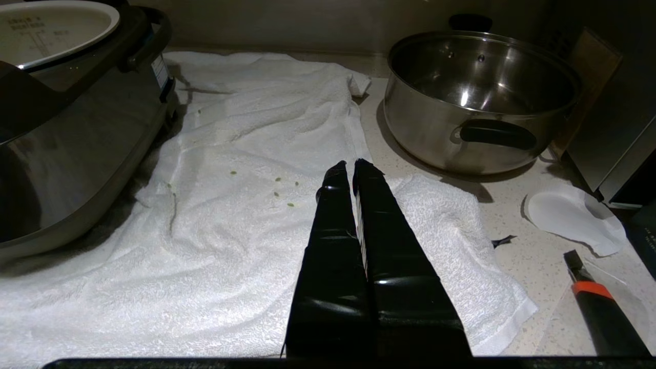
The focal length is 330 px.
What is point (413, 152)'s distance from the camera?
1.478 ft

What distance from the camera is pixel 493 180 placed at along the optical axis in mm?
447

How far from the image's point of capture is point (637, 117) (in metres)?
0.352

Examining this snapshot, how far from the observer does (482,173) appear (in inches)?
16.97

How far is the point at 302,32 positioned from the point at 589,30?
0.463 m

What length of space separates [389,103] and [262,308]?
1.028 feet

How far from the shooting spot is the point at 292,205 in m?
0.400

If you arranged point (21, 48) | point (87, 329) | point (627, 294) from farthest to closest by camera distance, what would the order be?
point (21, 48) → point (627, 294) → point (87, 329)

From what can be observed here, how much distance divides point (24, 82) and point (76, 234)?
0.161m

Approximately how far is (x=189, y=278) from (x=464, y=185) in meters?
0.353

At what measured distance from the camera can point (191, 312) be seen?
30.7cm

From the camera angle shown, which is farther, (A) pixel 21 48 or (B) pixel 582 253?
(A) pixel 21 48

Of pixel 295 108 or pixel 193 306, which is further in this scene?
pixel 295 108

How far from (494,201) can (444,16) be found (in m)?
0.366

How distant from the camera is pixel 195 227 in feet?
1.225

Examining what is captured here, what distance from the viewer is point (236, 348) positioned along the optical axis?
0.282m

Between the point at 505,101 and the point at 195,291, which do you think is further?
the point at 505,101

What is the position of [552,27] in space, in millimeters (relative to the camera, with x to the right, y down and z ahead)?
(362, -259, 524)

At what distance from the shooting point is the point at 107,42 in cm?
35.2

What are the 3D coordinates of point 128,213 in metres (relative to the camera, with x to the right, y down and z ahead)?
(-0.237, 0.031, 0.387)

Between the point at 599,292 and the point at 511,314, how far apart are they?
0.367 feet

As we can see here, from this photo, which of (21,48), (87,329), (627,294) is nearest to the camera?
(87,329)

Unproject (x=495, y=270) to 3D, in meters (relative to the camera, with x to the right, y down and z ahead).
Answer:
(0.154, 0.077, 0.303)
